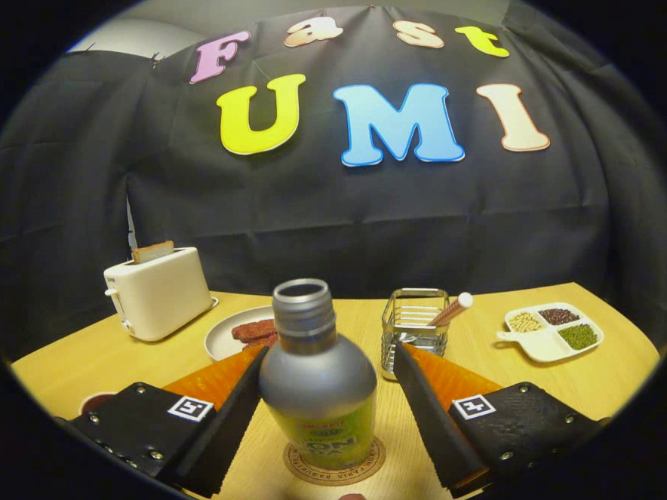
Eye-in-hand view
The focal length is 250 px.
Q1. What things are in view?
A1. There is a white toaster with bread, a plate of reddish-brown food, a silver bottle on a coaster, a metal wire basket, a divided white dish of beans or grains, and colorful letters on a black cloth.

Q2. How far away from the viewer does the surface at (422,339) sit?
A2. About 23.7 cm

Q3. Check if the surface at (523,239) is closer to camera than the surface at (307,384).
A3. No

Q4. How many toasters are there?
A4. One toaster.

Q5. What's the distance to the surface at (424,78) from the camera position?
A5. About 50.2 cm

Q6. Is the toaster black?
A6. No, the toaster is white.

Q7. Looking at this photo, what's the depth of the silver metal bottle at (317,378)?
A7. About 9.7 cm

